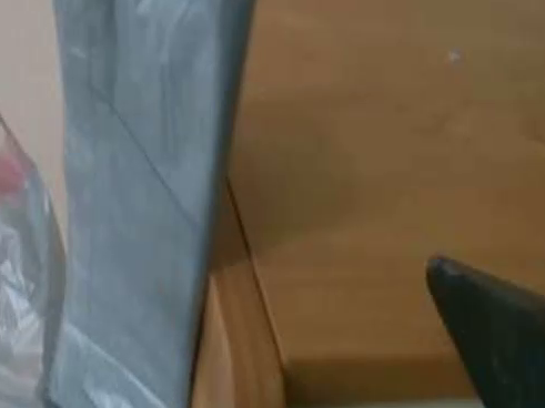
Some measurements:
### Range to the strip near (142,167) in cm? Digits only.
13.7

### what is distance between the strip near (142,167) and pixel (248,133)
In cm, please. Digits only.
7.8

### For this image, determine the depth of pixel (407,190). In cm, please. Digits only.
20.6

